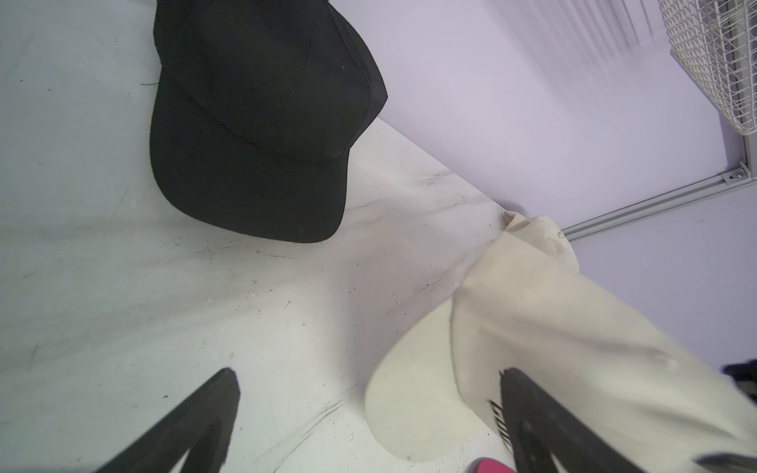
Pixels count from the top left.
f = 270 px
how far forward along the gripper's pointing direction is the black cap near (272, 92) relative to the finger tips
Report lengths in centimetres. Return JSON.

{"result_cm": 17.8}

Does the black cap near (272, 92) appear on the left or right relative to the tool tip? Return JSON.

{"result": "left"}

